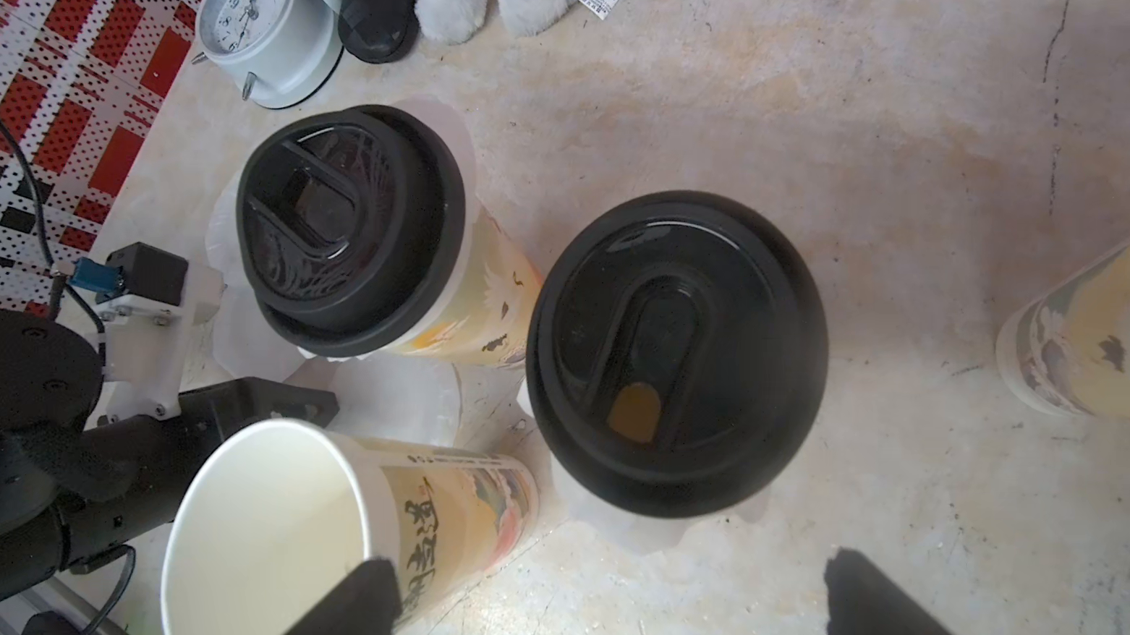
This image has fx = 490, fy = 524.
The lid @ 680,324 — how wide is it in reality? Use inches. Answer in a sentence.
The estimated width of the lid @ 680,324 is 3.1 inches.
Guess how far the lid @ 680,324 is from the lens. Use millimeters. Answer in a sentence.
The lid @ 680,324 lies at roughly 133 millimeters from the camera.
